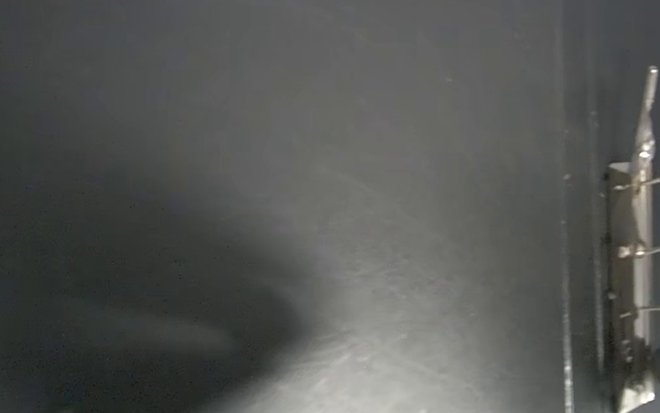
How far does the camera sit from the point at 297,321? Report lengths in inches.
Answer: 4.6 inches
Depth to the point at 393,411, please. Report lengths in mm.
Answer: 129 millimeters
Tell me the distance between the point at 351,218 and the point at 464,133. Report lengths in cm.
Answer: 4.7 centimeters
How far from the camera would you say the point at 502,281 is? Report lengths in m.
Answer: 0.143 meters
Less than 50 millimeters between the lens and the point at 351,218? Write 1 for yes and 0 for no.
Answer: 0
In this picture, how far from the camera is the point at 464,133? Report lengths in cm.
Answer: 13.6 centimeters
